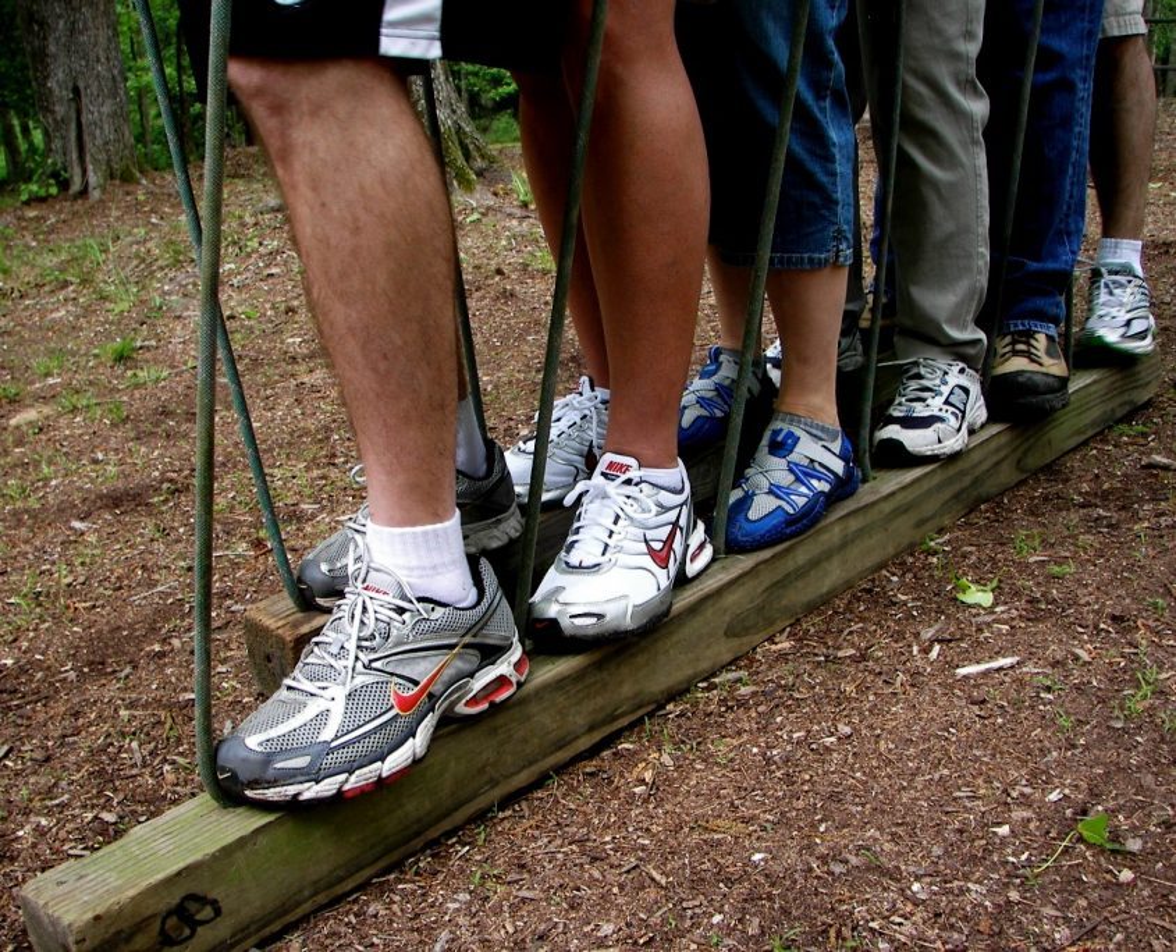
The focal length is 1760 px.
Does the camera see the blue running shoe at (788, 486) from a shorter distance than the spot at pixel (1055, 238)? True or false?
true
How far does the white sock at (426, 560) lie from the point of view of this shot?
4.7 ft
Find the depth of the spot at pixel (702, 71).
5.6 ft
